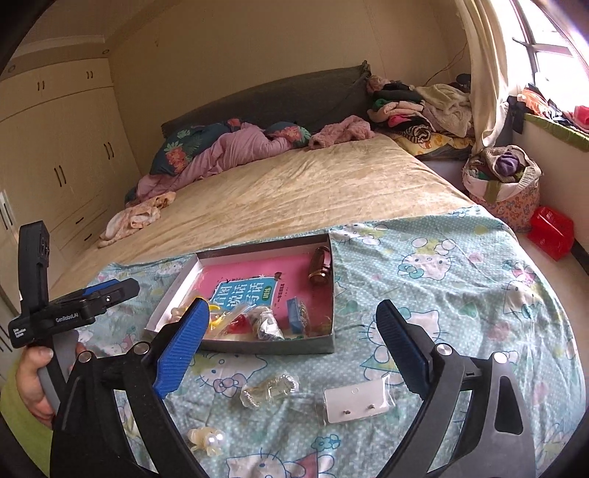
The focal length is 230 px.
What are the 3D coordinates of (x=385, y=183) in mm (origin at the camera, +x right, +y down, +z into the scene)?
(295, -183, 659)

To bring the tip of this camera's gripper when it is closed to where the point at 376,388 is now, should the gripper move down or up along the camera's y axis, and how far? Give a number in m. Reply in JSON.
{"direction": "down", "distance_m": 0.117}

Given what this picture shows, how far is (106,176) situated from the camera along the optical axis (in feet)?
6.132

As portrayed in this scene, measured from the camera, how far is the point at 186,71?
1.748m

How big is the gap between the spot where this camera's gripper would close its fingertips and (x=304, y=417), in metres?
0.164

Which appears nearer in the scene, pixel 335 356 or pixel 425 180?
pixel 335 356

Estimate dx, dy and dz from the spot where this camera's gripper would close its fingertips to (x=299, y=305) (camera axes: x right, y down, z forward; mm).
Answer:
(9, 49, 162)

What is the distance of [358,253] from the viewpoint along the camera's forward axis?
1.322 feet

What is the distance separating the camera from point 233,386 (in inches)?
9.17

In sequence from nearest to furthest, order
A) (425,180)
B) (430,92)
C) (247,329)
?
(247,329)
(425,180)
(430,92)

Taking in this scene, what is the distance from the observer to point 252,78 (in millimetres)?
1789

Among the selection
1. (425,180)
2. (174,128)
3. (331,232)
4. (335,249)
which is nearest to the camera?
(335,249)

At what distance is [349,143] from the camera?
123.6 centimetres

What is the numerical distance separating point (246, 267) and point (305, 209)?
26.3 centimetres

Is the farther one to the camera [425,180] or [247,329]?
[425,180]

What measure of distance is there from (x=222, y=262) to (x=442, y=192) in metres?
0.610

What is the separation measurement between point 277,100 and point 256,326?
1.948 metres

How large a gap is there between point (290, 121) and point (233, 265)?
1654 millimetres

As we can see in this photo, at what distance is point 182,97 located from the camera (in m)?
1.907

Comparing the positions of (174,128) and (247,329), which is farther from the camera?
(174,128)

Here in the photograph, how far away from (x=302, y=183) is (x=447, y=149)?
1164 mm

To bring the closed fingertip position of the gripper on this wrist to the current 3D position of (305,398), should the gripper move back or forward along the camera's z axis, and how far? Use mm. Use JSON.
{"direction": "forward", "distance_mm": 79}

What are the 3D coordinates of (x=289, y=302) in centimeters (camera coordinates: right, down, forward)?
(-0.4, 8.3, 29.9)

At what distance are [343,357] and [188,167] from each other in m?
1.543

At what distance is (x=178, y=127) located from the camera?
1.935m

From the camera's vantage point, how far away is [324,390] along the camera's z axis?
0.210 metres

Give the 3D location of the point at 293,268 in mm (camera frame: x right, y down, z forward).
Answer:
(1, 50, 412)
